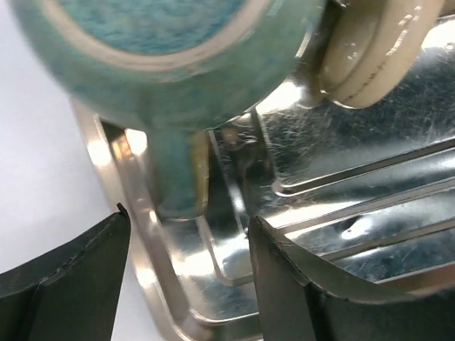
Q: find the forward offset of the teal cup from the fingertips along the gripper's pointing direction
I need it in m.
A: approx. 0.006 meters
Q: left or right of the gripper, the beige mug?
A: right
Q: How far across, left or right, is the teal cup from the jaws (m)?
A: left: 0.003 meters
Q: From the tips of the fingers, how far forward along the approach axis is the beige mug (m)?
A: approx. 0.036 meters
